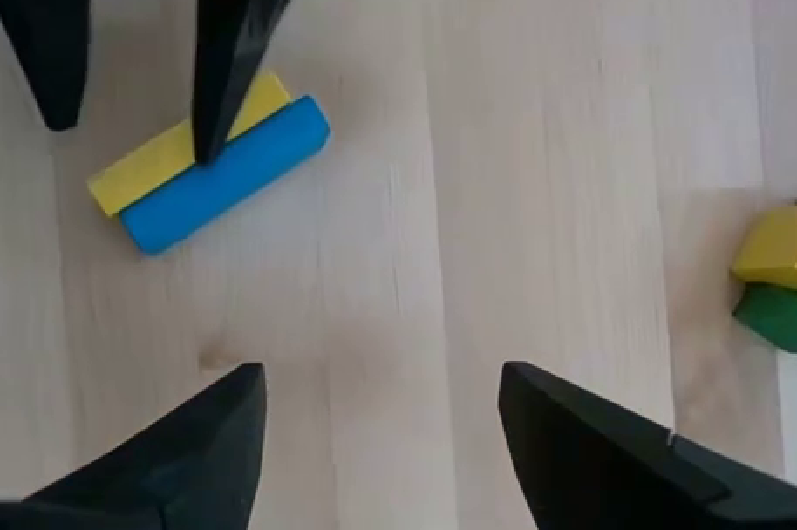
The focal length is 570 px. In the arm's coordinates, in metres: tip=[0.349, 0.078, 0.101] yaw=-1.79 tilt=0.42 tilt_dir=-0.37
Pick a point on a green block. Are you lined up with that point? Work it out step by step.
Green block: at (790, 319)
Where the gripper would land: (333, 368)
Error right in the picture ≈ 0.169 m
Error up in the picture ≈ 0.018 m
Picture right, in the arm's axes = (cos(yaw), sin(yaw)) = (cos(-1.79), sin(-1.79)) = (-0.217, -0.976)
Picture up, in the arm's axes = (-sin(yaw), cos(yaw)) = (0.976, -0.217)
Move = error right × picture right + error up × picture up = 0.169 × (-0.217, -0.976) + 0.018 × (0.976, -0.217) = (-0.019, -0.169) m
Target = tip + move = (0.349, 0.078) + (-0.019, -0.169) = (0.330, -0.091) m
Distance to move = √((-0.019)² + (-0.169)²) = 0.170 m
Lined up (within 0.02 m)? 0.170 ≥ 0.02, so no
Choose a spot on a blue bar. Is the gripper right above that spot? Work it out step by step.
Blue bar: at (283, 142)
Where the gripper would land: (333, 368)
Error right in the picture ≈ -0.019 m
Error up in the picture ≈ 0.077 m
Picture right, in the arm's axes = (cos(yaw), sin(yaw)) = (cos(-1.79), sin(-1.79)) = (-0.217, -0.976)
Picture up, in the arm's axes = (-sin(yaw), cos(yaw)) = (0.976, -0.217)
Move = error right × picture right + error up × picture up = -0.019 × (-0.217, -0.976) + 0.077 × (0.976, -0.217) = (0.079, 0.002) m
Target = tip + move = (0.349, 0.078) + (0.079, 0.002) = (0.428, 0.080) m
Distance to move = √(0.079² + 0.002²) = 0.079 m
Lined up (within 0.02 m)? 0.079 ≥ 0.02, so no
